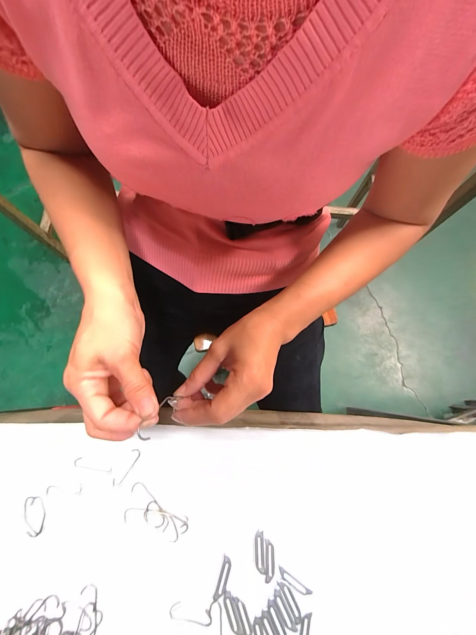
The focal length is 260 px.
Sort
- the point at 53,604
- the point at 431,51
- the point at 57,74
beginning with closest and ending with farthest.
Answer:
the point at 431,51 → the point at 57,74 → the point at 53,604

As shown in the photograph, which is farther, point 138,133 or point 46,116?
point 46,116

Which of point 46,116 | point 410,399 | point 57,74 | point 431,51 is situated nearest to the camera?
point 431,51

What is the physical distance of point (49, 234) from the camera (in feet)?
2.889

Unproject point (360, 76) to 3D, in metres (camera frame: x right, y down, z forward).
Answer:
(0.065, -0.127, 0.137)

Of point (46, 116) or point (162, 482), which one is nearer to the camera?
point (46, 116)

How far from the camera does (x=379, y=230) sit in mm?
273

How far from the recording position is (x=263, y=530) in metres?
0.284

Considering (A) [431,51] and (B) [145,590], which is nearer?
(A) [431,51]

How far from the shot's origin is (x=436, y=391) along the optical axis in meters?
1.061

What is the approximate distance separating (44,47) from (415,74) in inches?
8.16

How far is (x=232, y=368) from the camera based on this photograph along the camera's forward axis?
0.223 metres

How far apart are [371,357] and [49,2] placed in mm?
1232

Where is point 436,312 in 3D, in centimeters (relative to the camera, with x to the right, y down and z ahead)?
(95.4, -2.3, 124.3)

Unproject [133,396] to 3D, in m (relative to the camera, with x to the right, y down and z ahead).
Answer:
(-0.081, 0.062, 0.202)

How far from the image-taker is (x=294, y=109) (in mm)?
152

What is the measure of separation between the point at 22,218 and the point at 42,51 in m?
0.794

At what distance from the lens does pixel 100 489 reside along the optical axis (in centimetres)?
28.9

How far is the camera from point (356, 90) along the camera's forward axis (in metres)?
0.142

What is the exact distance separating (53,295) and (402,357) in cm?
154.7

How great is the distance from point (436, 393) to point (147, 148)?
4.304 feet

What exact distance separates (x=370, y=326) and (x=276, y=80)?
118.6 centimetres

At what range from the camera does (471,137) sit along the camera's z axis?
176 mm
